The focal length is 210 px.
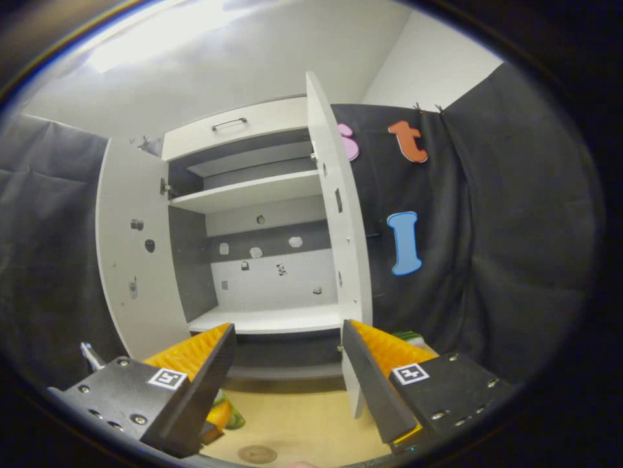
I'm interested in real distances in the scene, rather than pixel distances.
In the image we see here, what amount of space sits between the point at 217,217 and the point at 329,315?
594mm

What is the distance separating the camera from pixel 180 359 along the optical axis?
0.247 feet

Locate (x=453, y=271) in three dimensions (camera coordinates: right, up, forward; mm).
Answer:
(760, -212, 897)

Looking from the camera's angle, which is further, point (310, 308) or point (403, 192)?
point (403, 192)

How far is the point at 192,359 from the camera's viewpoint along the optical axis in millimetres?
78

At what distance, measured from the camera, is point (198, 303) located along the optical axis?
60.2 centimetres

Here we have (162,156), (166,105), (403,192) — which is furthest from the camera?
(166,105)

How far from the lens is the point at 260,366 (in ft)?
1.92

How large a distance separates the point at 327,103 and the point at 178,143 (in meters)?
0.54

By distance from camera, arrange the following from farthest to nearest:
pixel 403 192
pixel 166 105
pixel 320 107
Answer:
pixel 166 105 > pixel 403 192 > pixel 320 107

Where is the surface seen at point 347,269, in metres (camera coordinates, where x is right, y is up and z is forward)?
(0.059, -0.064, 0.328)

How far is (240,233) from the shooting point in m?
0.77

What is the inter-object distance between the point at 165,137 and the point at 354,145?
79.5 centimetres

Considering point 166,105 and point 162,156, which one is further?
point 166,105

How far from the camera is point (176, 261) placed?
531 millimetres

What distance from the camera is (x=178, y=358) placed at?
0.08 meters

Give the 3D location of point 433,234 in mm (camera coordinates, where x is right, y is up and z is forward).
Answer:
(598, 2, 895)

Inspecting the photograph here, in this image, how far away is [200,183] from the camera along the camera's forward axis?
745mm

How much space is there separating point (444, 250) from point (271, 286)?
84.5 cm

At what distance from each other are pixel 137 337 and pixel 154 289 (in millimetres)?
155

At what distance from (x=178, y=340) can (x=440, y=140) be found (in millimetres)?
1521

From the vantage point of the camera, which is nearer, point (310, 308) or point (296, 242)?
point (310, 308)

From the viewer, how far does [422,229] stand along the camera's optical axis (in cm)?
89.4
